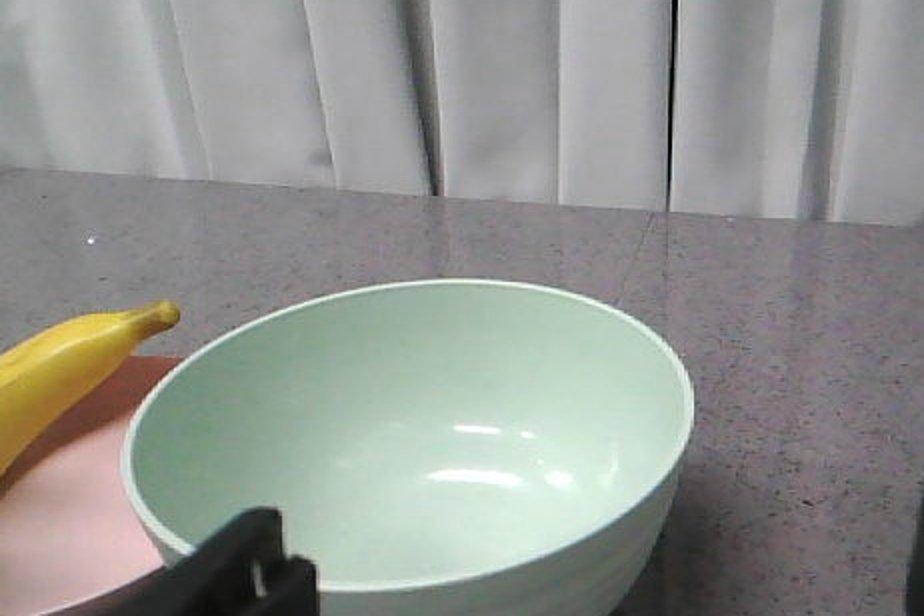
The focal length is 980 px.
If I draw an arrow from the banana to the gripper, does it point left or right?
=> right
If a spotlight crossed the photo starting at the left edge, would it light the banana before or after lighting the centre?
=> before
